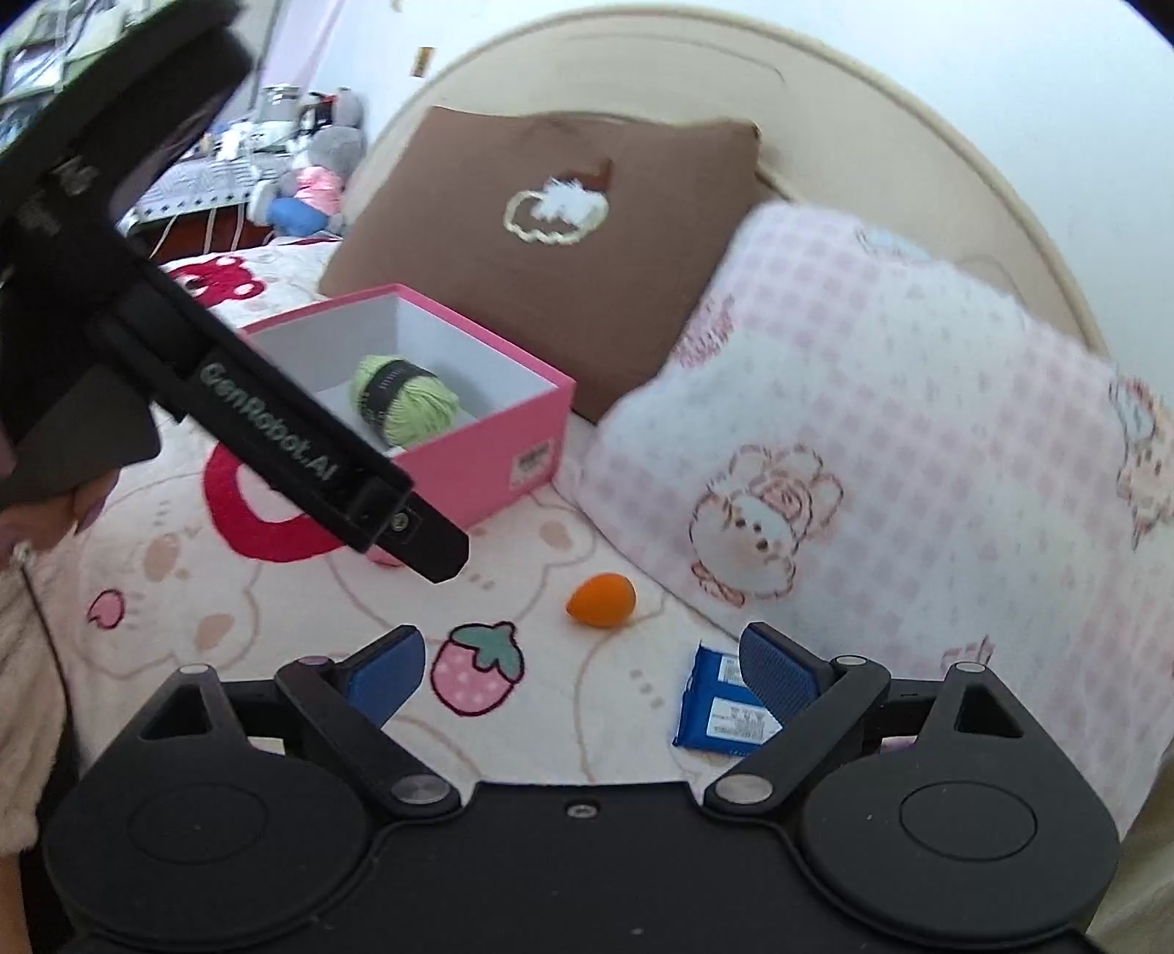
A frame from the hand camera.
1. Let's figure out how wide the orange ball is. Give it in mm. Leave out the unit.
47
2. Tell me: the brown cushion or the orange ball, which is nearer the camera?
orange ball
